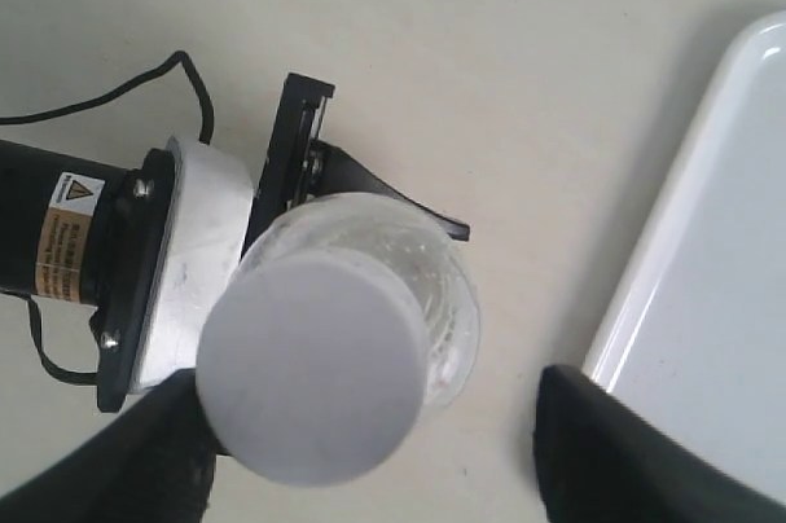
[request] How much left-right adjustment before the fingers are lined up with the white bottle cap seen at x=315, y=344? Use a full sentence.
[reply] The horizontal offset in the image from the tool tip to the white bottle cap seen at x=315, y=344 is 1.0 cm to the left.
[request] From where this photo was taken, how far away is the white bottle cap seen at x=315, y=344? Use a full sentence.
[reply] Seen from the camera, the white bottle cap seen at x=315, y=344 lies at a depth of 10.1 cm.
